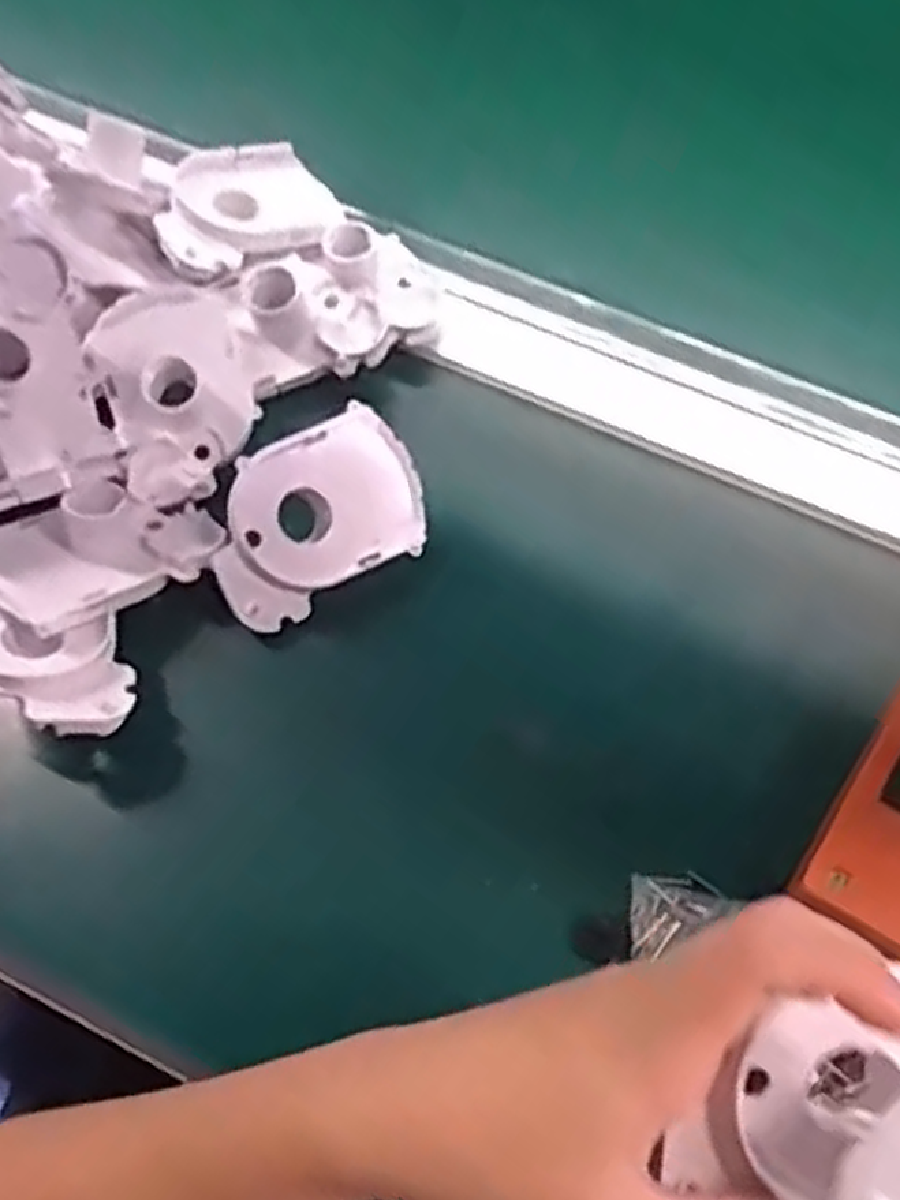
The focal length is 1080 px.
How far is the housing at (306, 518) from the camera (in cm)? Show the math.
Edges: (211, 569), (414, 466)
Physical size ≈ 10.3 cm
Size in the image = √((414 - 211)² + (569 - 466)²) = 228 px
Distance = focal length · physical size / size in the image = 1080 · 10.3 / 228 = 48.8 cm
